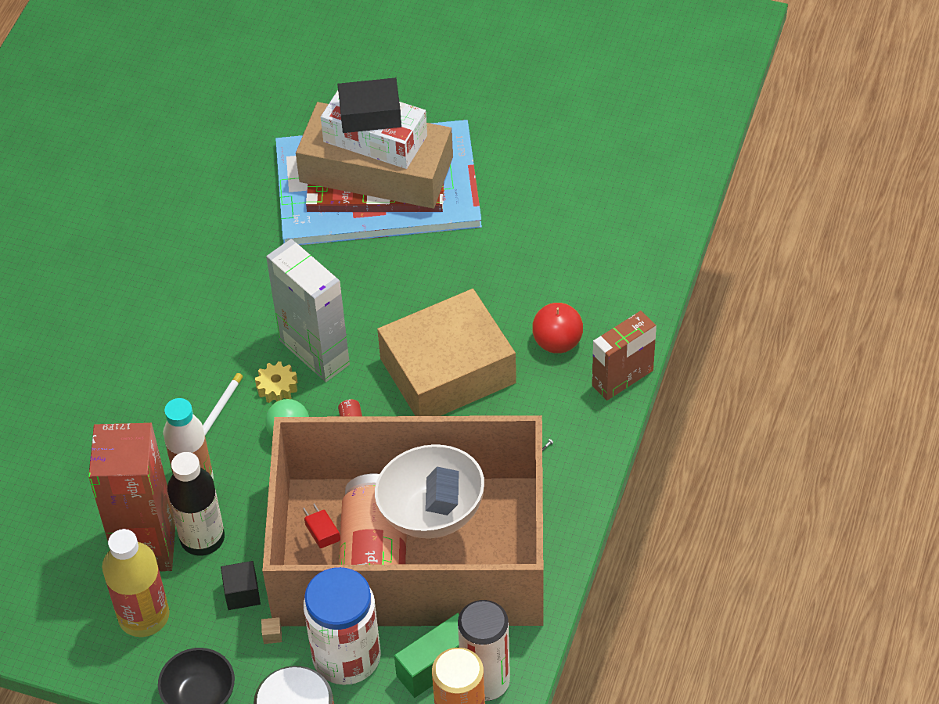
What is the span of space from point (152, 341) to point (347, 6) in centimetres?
60.6

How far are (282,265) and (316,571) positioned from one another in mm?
388

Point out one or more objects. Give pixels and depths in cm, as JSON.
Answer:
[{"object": "box", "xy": [308, 310], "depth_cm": 260.8}, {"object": "can", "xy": [487, 643], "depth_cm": 234.2}]

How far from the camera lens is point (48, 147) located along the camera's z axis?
2.94 m

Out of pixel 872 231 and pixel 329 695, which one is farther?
pixel 872 231

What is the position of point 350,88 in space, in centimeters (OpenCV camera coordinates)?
(-14.6, -32.3, 275.9)

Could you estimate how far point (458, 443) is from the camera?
8.390 feet

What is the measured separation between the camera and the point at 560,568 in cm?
254.4

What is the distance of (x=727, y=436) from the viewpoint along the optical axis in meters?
3.46

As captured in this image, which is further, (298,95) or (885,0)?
(885,0)

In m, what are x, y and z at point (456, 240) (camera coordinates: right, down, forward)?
(-0.016, -0.140, 2.830)

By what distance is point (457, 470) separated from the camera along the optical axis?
2529 millimetres

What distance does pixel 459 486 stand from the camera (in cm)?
252.8

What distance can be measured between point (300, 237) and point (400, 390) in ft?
0.86

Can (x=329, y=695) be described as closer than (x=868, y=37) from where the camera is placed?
Yes

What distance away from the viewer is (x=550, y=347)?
269.3 centimetres

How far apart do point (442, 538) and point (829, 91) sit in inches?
63.31

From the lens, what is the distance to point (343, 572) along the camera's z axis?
2.39 m
